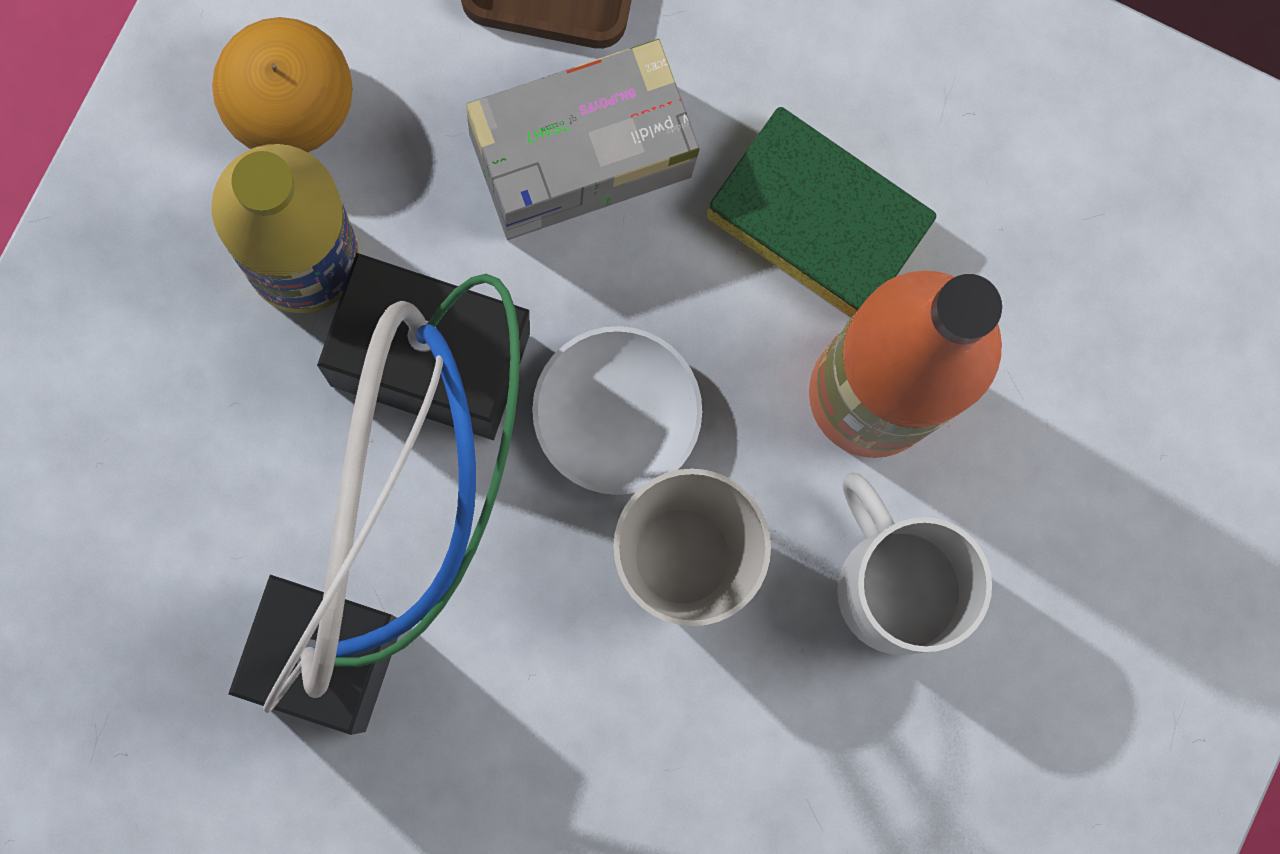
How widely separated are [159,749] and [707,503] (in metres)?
0.340

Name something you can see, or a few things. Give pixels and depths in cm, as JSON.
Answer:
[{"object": "bowl", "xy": [616, 409], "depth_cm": 133.9}, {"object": "bottle", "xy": [908, 362], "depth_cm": 112.7}]

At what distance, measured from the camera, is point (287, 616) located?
1.210 m

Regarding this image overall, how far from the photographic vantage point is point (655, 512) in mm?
1317

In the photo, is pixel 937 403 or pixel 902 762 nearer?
pixel 937 403

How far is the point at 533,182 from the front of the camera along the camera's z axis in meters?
1.282

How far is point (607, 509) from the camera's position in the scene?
1.336 meters

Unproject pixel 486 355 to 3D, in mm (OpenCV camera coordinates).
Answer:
(-83, -39, 1253)

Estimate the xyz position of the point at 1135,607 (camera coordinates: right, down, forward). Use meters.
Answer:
(0.288, 0.105, 1.344)

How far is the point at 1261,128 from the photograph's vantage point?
138.1cm

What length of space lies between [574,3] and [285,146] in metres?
0.239

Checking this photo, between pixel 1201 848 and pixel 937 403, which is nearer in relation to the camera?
pixel 937 403

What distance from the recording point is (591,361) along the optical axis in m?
1.338

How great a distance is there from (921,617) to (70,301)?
0.524 m

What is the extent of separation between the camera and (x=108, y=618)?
131.6 cm

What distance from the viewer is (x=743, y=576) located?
1284 millimetres

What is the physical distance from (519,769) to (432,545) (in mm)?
137
